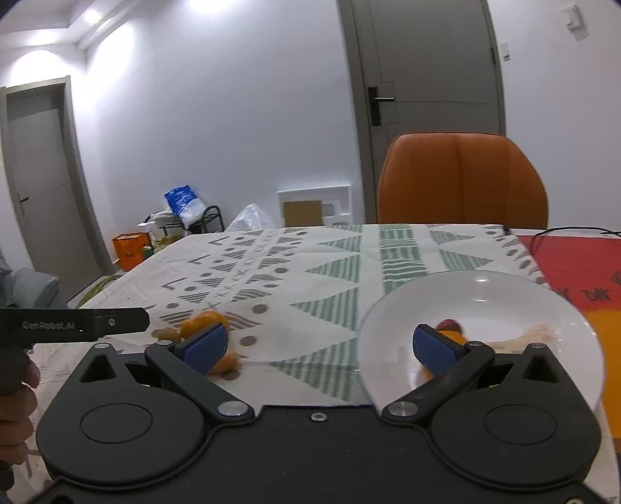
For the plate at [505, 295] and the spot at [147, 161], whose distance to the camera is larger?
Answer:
the spot at [147, 161]
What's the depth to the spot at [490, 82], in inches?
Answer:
47.0 in
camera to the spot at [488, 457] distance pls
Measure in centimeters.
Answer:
3.6 cm
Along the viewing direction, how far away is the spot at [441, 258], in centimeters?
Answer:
36.9 cm
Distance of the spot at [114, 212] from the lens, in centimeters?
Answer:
220.2 cm
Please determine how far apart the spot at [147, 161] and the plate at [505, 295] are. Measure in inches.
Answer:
94.0 in
